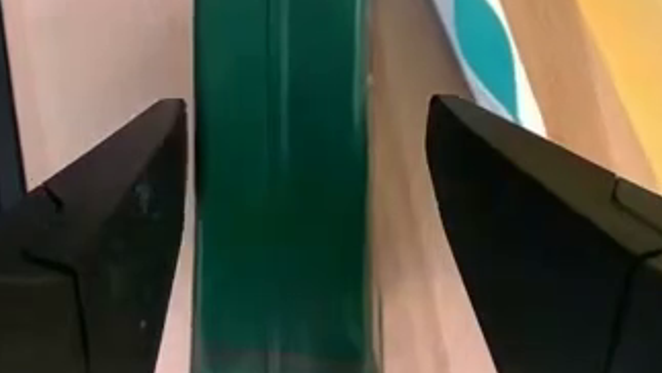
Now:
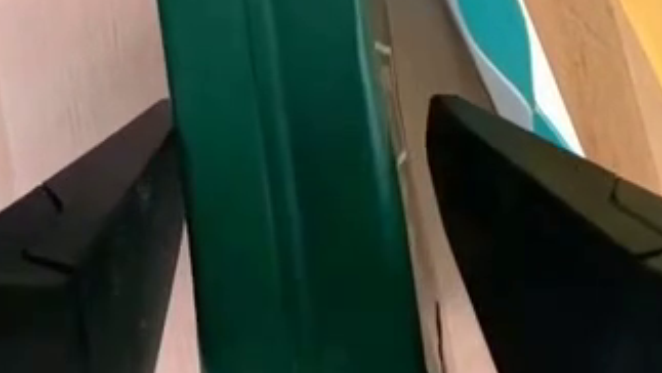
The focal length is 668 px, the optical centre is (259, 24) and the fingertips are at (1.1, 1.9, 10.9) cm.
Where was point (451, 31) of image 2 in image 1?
[448, 55]
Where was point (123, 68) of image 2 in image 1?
[143, 64]
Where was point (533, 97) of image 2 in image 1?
[516, 111]
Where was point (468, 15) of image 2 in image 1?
[464, 44]
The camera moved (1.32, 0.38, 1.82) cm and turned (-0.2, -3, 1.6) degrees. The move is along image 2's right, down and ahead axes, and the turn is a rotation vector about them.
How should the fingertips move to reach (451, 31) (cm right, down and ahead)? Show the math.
In image 1: (448, 55)
Lens distortion: small
Without the rotation = (448, 55) rotated by (0.2, 3, -1.6) degrees = (487, 47)
Disparity in x = 487 - 451 = 36 px
Pixels from centre = 487 - 259 = 228 px
Depth = (focal length * move right - pixels from centre * move ahead) / disparity = (668 * 1.32 - 228 * 1.82) / 36 = (881.76 - 414.96) / 36 = 466.8 / 36 = 13.0 cm
Right of the camera = (x - centre x) * depth / focal length = (451 - 259) * 13.0 / 668 = 3.7 cm
Down from the camera = (y - centre y) * depth / focal length = (31 - 24) * 13.0 / 668 = 0.1 cm
From the fingertips = (right, down, depth) - fingertips = (3.7, 0.1, 13.0) - (1.1, 1.9, 10.9) = (2.6, -1.8, 2.1) cm
Is that point where the fingertips would close? no
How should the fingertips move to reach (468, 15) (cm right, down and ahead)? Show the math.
In image 1: (464, 44)
Lens distortion: small
Without the rotation = (464, 44) rotated by (0.2, 3, -1.6) degrees = (503, 36)
Disparity in x = 503 - 468 = 35 px
Pixels from centre = 503 - 259 = 244 px
Depth = (focal length * move right - pixels from centre * move ahead) / disparity = (668 * 1.32 - 244 * 1.82) / 35 = (881.76 - 444.08) / 35 = 437.68 / 35 = 12.5 cm
Right of the camera = (x - centre x) * depth / focal length = (468 - 259) * 12.5 / 668 = 3.9 cm
Down from the camera = (y - centre y) * depth / focal length = (15 - 24) * 12.5 / 668 = -0.2 cm
From the fingertips = (right, down, depth) - fingertips = (3.9, -0.2, 12.5) - (1.1, 1.9, 10.9) = (2.8, -2.1, 1.6) cm
Is that point where the fingertips would close? no
